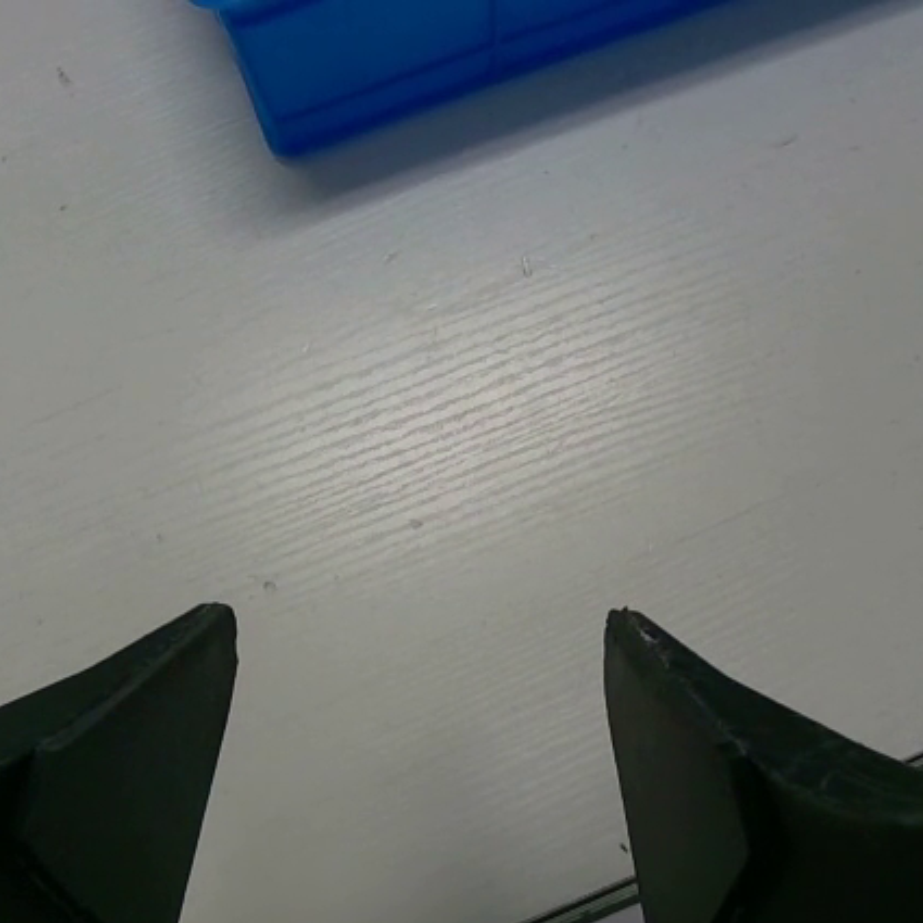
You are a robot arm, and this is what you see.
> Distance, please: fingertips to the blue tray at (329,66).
about 20.3 centimetres
